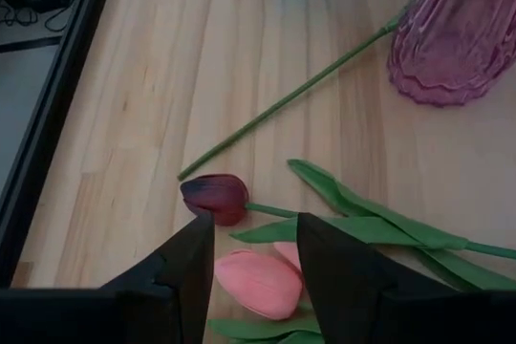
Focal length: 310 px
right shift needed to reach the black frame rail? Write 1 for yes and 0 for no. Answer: 0
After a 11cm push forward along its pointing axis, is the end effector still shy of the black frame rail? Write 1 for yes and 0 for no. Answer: 1
